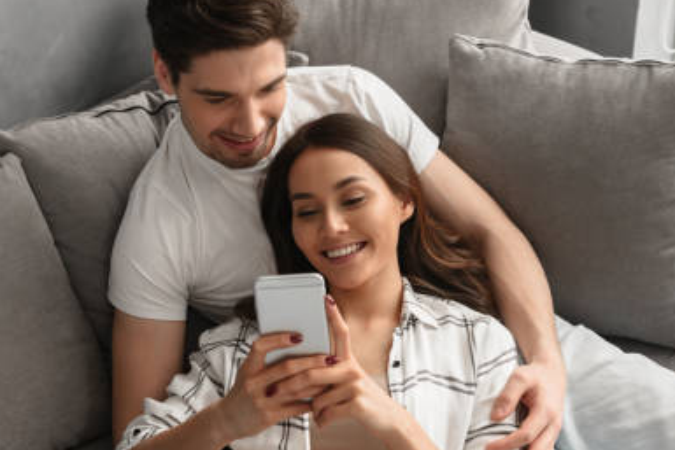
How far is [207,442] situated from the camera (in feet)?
4.34

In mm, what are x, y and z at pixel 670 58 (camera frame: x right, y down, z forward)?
(814, -407, 2486)

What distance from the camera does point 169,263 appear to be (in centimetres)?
154

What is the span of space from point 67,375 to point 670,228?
1034mm

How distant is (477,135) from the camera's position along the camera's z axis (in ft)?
5.81

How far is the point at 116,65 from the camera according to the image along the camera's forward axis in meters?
2.00

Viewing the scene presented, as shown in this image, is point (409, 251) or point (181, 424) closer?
point (181, 424)

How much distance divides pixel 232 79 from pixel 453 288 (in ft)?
1.66

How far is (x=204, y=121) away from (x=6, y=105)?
559 millimetres

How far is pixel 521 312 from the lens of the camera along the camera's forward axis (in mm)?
1621

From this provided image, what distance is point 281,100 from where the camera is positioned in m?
1.53

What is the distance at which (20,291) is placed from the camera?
155cm

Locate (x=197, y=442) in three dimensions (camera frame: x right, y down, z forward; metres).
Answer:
(-0.19, 0.30, 1.33)

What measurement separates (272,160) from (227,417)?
1.48ft

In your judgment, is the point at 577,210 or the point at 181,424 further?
the point at 577,210

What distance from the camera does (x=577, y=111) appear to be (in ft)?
5.60

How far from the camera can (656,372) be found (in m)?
1.60

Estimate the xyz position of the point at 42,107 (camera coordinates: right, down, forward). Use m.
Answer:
(-0.57, -0.23, 1.90)

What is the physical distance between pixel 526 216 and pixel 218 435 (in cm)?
72

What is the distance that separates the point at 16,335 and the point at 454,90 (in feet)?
2.88

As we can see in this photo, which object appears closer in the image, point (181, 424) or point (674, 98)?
point (181, 424)
